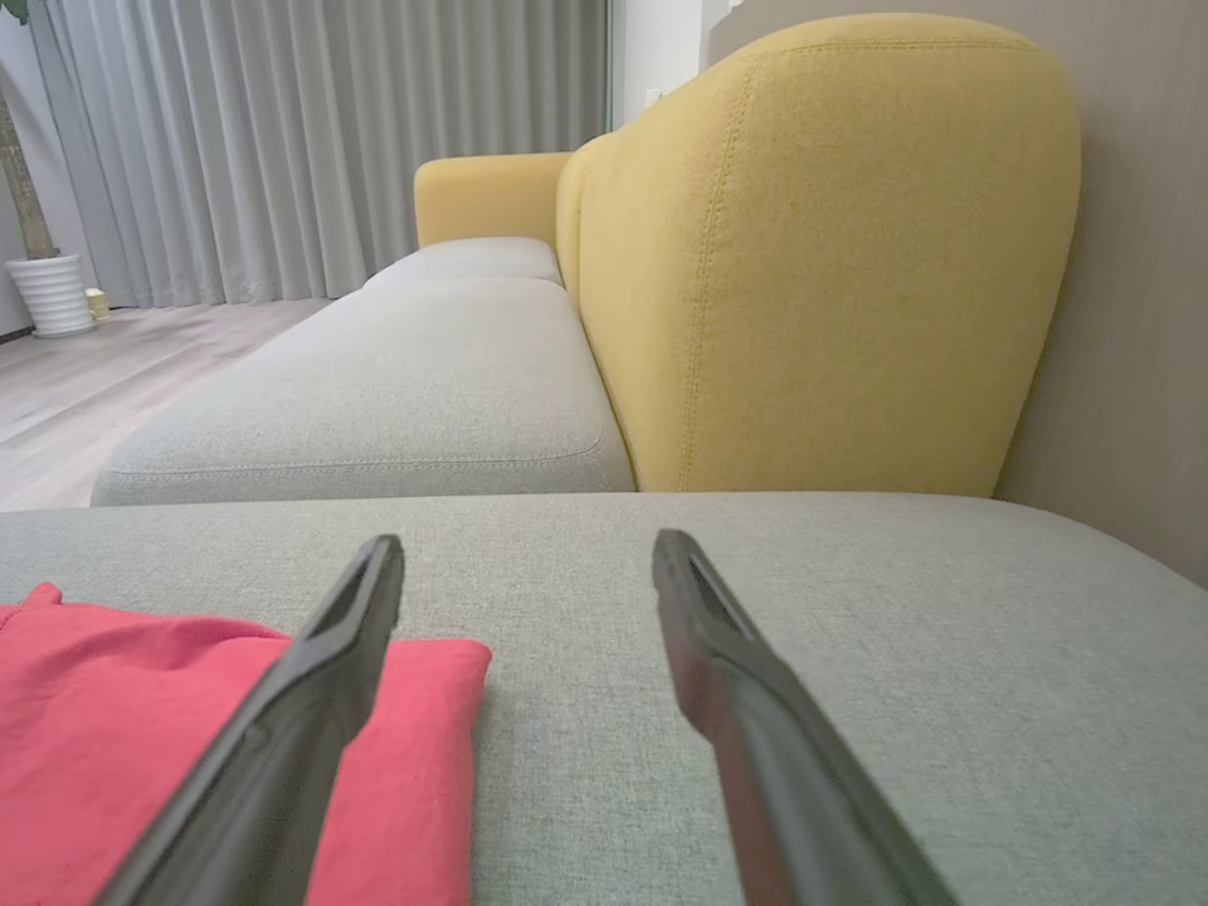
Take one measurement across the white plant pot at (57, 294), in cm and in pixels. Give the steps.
Actual span ~ 27.7 cm
Edge pixels: (25, 302), (83, 288)
Span in the image = sqrt((83 - 25)**2 + (302 - 288)**2) = 60 px
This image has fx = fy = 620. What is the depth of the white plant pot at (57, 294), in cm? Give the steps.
Depth = focal length * actual span / span in the image = 620 * 27.7 / 60 = 286.2 cm
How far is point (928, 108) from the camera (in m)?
0.411
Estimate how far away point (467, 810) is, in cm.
18.6
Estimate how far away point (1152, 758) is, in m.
0.215
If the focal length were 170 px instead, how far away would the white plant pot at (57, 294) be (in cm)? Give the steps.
Depth = focal length * actual span / span in the image = 170 * 27.7 / 60 = 78.5 cm
